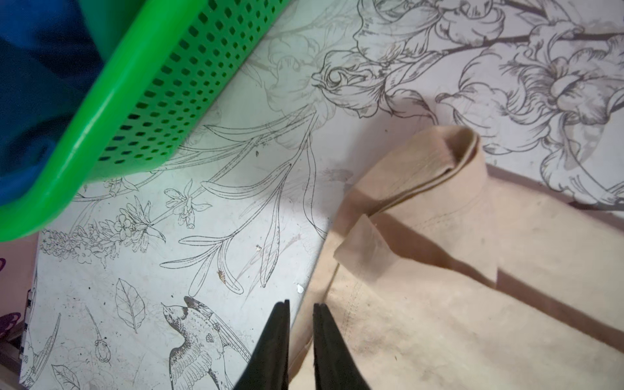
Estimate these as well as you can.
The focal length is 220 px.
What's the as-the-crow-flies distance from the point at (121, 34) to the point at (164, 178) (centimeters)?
About 13.1cm.
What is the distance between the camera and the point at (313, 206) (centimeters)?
It's 16.7cm away.
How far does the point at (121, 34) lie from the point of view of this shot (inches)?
I'd estimate 3.3in.
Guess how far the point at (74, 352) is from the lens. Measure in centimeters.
23.0cm.
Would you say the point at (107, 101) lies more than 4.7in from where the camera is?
no
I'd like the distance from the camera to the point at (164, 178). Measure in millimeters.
It's about 194mm away.
